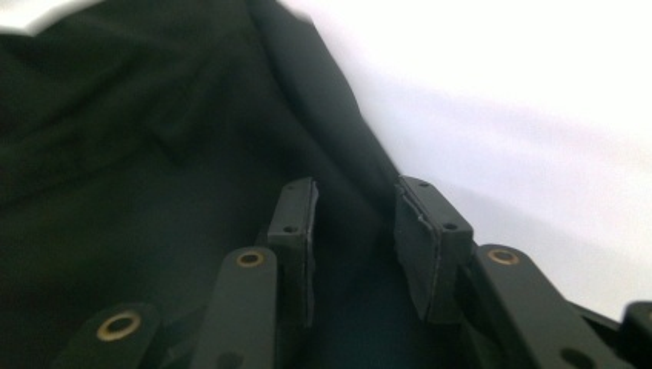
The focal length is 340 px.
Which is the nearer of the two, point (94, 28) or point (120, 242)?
point (120, 242)

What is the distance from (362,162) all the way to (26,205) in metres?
0.134

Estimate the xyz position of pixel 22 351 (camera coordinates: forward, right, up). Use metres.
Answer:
(0.100, -0.091, -0.050)

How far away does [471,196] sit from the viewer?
0.136 m

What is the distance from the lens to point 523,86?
157 mm

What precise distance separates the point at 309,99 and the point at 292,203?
0.070 m

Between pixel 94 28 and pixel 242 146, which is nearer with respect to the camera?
pixel 242 146

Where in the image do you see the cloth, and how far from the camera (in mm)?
[116,154], 145 mm

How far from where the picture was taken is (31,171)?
141 mm

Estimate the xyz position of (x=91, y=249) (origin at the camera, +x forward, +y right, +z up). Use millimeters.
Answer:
(114, -81, -23)

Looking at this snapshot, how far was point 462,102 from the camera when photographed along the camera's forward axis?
0.515 ft

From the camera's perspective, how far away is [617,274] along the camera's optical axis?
0.118 metres

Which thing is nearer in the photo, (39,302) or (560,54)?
(39,302)

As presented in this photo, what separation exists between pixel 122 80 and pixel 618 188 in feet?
0.745

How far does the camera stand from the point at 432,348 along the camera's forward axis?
0.091 m

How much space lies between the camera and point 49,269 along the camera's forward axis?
0.365ft

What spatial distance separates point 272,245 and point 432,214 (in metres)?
0.036

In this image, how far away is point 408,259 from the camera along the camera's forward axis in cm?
8.8
